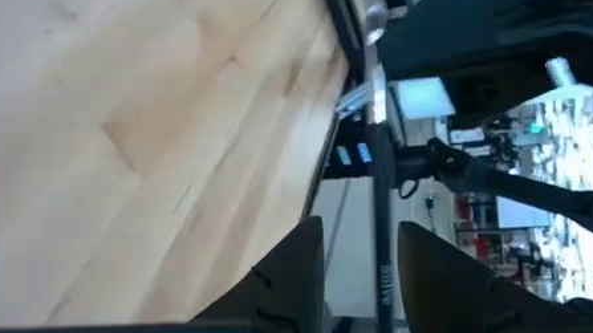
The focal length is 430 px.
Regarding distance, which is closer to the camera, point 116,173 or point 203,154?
point 116,173

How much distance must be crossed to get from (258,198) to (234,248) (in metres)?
0.06

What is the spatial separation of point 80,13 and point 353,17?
0.48 meters

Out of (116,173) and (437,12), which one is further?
(116,173)

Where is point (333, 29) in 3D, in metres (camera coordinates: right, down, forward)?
(0.055, -0.201, 0.627)

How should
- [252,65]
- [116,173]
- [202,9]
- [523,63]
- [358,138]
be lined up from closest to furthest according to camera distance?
1. [523,63]
2. [116,173]
3. [202,9]
4. [252,65]
5. [358,138]

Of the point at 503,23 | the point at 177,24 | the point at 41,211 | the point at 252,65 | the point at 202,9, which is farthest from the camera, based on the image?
the point at 252,65

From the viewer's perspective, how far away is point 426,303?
0.08 m

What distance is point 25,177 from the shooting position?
21.4 cm

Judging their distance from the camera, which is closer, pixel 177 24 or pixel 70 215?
pixel 70 215

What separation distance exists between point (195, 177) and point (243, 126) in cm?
8.2

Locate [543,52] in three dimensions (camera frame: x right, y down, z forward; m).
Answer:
(0.083, -0.039, 0.138)

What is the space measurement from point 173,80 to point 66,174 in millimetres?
108

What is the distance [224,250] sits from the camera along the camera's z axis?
34.9 centimetres

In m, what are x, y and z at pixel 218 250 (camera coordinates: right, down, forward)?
(-0.061, 0.065, 0.342)

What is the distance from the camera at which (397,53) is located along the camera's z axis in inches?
5.11

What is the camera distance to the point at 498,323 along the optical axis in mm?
58

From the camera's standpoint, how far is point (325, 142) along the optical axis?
55.9cm

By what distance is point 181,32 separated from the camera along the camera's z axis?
0.33 metres

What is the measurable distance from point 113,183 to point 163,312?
0.298 ft

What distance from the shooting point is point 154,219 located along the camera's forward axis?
285mm

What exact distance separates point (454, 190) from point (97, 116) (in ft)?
2.19

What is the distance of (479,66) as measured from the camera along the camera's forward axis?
0.14 meters
